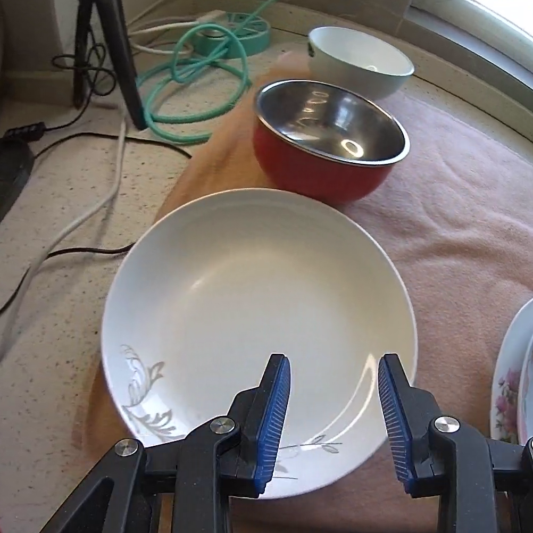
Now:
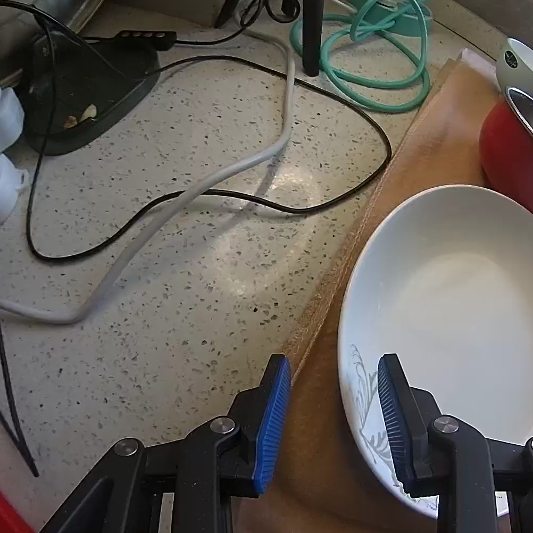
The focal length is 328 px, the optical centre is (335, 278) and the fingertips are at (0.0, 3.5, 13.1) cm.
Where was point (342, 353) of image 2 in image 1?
[103, 354]
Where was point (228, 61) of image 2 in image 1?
[80, 137]
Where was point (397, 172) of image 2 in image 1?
[174, 199]
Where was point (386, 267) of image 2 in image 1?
[148, 282]
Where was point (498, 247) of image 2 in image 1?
[281, 237]
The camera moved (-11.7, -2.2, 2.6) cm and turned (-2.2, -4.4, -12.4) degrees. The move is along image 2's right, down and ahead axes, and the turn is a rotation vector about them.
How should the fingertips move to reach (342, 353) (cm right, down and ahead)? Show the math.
In image 1: (103, 354)
Lens distortion: too large to triangulate
Depth by eye ~ 12.4 cm
Right of the camera = (x - centre x) * depth / focal length = (342 - 335) * 12.4 / 328 = 0.3 cm
Down from the camera = (y - centre y) * depth / focal length = (353 - 278) * 12.4 / 328 = 2.8 cm
Offset = (right, down, depth) - fingertips = (0.3, 2.8, 12.4) - (0.0, 3.5, 13.1) = (0.3, -0.7, -0.7) cm
Between the fingers? yes
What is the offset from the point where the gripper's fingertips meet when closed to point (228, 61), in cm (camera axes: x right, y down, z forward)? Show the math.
In image 1: (80, 137)
Lens distortion: too large to triangulate
Depth by eye ~ 22.8 cm
Right of the camera ~ -9.2 cm
Down from the camera ~ -18.8 cm
Offset = (right, down, depth) - fingertips = (-9.2, -18.8, 22.8) - (0.0, 3.5, 13.1) = (-9.2, -22.3, 9.7) cm
Between the fingers? no
